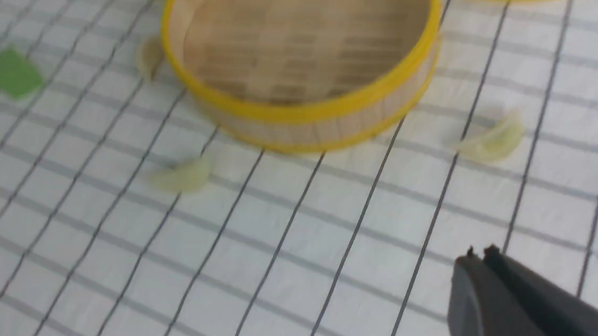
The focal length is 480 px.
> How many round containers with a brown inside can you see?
I can see one round container with a brown inside.
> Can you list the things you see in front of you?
I see a round yellow-rimmed container, a few small pale pieces, a green object at the left edge, a bit of something yellow at the top, and a dark gripper part, all over a white tiled surface.
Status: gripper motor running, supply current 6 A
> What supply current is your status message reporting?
The status message reports a supply current of 6 A.
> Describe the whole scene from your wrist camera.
The view is a slightly blurry look down at a white surface marked with a grid of grey lines. A round container with a yellow rim and a light brown inside sits near the top, with some small pale pieces lying around it. Part of a dark gripper shows in the lower right corner.
> Say the depth of point column 284, row 272.
approx. 34.8 cm
> Estimate the camera's range to point column 476, row 128.
approx. 36.6 cm
> How far into the scene is the steamer located at column 317, row 129, counting from the camera?
approx. 34.9 cm
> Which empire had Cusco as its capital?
The Inca Empire
